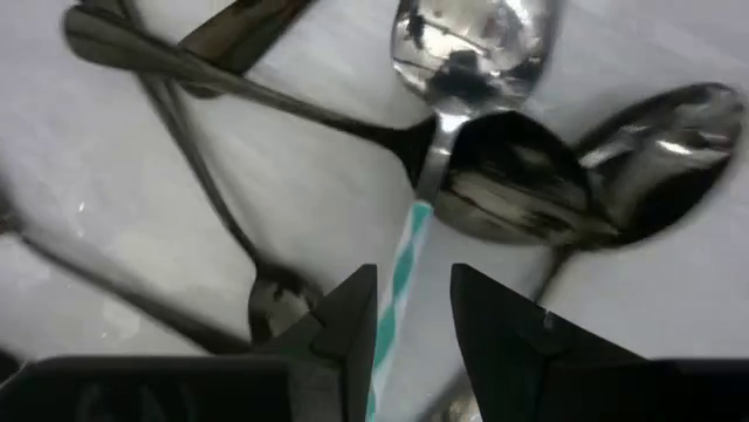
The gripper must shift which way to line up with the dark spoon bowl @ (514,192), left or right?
Right, judging by the image.
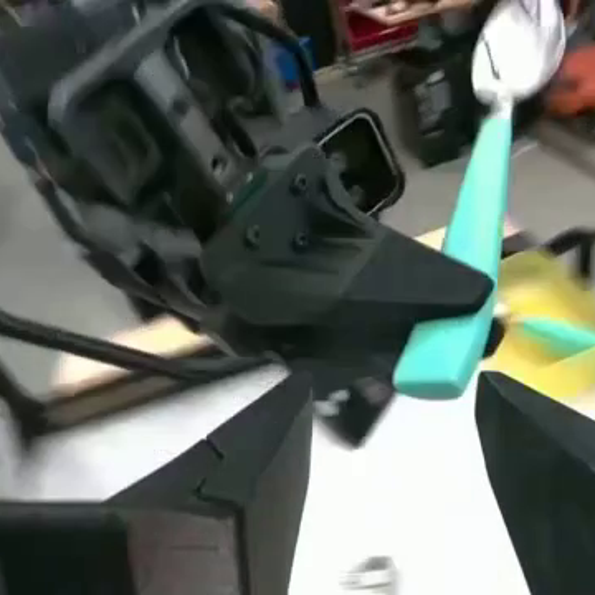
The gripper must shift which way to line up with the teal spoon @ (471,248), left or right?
Right, judging by the image.
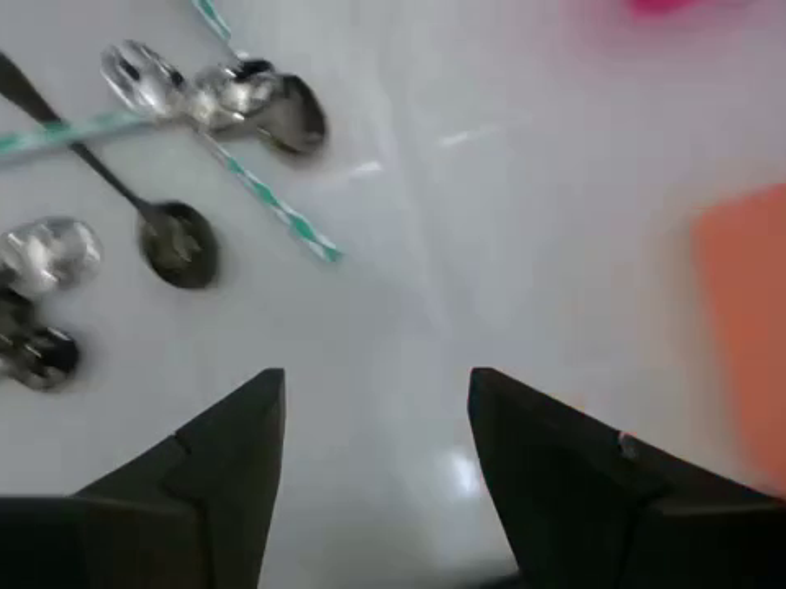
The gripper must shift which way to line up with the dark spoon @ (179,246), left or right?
Left, judging by the image.
